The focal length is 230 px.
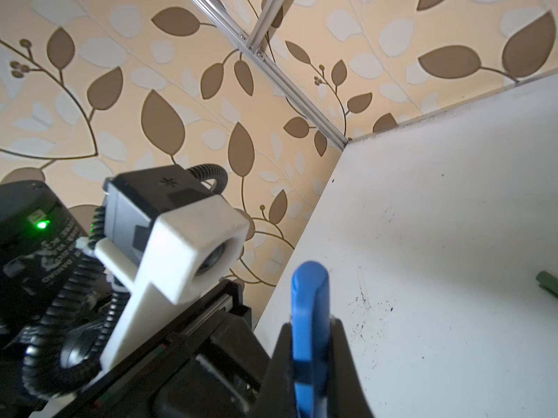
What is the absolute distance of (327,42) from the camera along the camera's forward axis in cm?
56.5

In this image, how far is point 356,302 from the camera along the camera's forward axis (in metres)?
0.43

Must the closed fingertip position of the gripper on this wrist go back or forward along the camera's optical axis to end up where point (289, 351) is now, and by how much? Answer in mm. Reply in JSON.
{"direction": "back", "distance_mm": 17}

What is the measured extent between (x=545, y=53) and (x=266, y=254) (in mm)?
760

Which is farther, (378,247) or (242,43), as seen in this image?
(242,43)

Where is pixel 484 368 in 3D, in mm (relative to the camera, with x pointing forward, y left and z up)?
(239, -231, -168)

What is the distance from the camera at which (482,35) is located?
36.7 cm

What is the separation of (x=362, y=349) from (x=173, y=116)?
68.0cm

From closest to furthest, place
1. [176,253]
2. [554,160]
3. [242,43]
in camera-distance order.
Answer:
[176,253]
[554,160]
[242,43]

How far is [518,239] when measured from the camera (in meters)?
0.27

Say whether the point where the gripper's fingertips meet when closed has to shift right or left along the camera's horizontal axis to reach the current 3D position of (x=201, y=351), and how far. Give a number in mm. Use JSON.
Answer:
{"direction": "left", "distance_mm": 51}

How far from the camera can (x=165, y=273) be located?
8.9 centimetres

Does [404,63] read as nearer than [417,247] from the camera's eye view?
No

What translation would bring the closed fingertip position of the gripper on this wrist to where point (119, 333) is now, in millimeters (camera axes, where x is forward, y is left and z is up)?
(19, 80, -3)

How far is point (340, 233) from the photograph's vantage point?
57.8cm

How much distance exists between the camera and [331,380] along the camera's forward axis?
2.51 inches

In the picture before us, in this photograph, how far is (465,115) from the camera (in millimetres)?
433

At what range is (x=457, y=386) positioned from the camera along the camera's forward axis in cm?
25.2

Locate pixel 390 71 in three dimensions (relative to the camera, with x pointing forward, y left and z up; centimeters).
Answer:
(52.6, -26.9, 31.2)

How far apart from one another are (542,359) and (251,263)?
651mm

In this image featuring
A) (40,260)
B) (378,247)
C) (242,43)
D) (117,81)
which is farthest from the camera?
(242,43)

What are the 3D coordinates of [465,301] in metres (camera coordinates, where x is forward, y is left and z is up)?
(0.284, -0.247, -0.115)

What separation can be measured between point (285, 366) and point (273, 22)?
2.428 ft

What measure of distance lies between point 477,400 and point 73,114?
0.86m

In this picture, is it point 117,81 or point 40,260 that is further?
point 117,81

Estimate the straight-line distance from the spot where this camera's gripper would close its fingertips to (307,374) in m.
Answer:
0.03

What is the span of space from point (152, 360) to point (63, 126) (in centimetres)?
66.5
